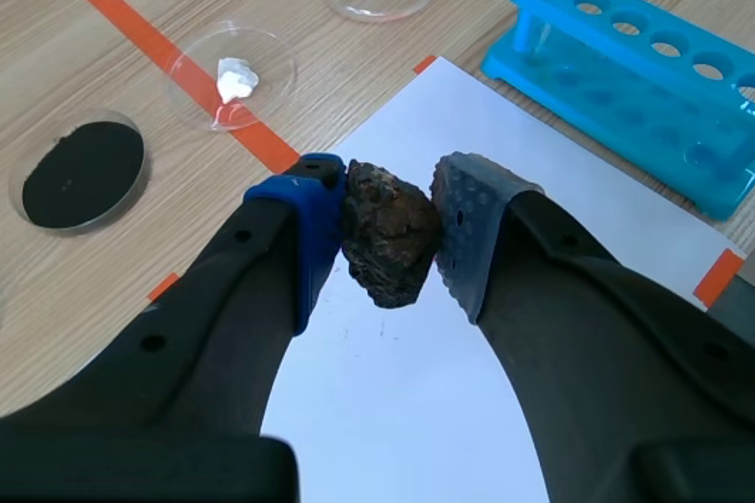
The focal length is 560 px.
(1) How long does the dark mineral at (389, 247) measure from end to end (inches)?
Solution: 1.4 inches
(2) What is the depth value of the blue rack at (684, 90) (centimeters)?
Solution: 26.5 centimeters
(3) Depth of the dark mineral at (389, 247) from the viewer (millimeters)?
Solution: 136 millimeters
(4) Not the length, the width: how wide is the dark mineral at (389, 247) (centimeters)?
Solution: 2.4 centimeters
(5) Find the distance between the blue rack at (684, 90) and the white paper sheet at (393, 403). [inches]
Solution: 8.1 inches
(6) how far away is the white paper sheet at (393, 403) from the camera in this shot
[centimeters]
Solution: 27.1 centimeters
